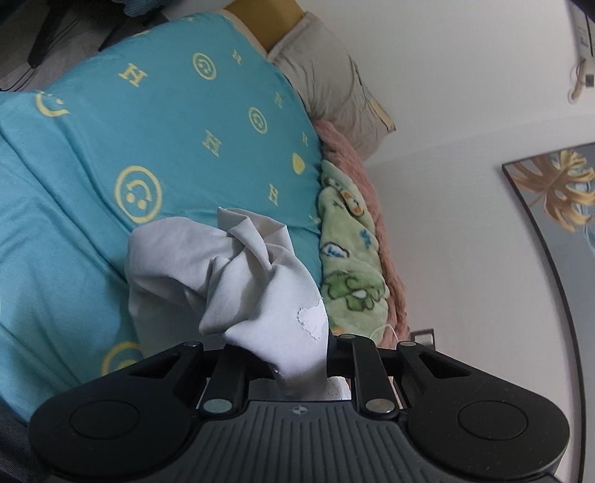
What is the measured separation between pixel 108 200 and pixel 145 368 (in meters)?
0.225

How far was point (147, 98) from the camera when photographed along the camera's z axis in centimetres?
29.6

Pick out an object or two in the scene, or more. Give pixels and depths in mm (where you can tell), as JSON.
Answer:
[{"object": "crumpled white garment", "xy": [231, 275]}, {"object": "grey pillow", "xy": [327, 86], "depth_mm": 878}, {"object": "green patterned blanket", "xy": [346, 260], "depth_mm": 704}, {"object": "teal bed sheet", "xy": [156, 149], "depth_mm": 302}]

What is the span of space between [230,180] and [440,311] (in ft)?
2.579

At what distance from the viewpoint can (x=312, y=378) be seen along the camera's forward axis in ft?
0.320

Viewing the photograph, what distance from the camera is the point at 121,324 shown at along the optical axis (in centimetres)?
21.1

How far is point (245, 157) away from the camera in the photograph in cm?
50.2

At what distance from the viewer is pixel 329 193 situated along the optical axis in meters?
0.786

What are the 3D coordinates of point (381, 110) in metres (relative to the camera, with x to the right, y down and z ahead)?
(0.371, -0.678, 1.095)

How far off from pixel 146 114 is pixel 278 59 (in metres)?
0.693

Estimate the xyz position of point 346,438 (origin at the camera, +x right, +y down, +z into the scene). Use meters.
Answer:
(0.010, 0.038, 0.050)

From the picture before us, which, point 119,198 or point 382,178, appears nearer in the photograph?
point 119,198

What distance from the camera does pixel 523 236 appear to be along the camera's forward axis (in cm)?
79.2

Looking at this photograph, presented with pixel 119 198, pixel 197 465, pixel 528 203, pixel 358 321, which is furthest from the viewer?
pixel 528 203

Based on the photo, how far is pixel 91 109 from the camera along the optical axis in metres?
0.213

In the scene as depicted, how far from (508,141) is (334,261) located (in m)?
1.206

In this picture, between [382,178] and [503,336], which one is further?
[382,178]

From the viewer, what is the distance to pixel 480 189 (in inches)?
39.44
